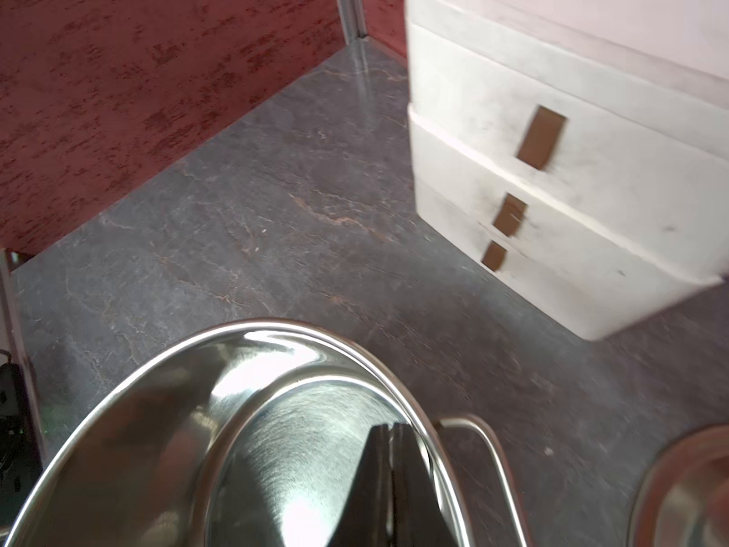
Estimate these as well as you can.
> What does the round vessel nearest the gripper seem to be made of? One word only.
Metal
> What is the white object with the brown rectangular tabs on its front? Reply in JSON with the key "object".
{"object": "toy drawer unit"}
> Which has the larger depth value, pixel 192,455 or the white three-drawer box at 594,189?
pixel 192,455
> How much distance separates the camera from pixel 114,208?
53.4 cm
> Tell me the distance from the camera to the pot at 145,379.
22.0 cm
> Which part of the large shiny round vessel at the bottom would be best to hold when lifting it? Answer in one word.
Handle
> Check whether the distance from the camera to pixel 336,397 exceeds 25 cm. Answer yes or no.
yes
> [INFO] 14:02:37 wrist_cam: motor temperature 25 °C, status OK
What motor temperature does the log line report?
25 °C
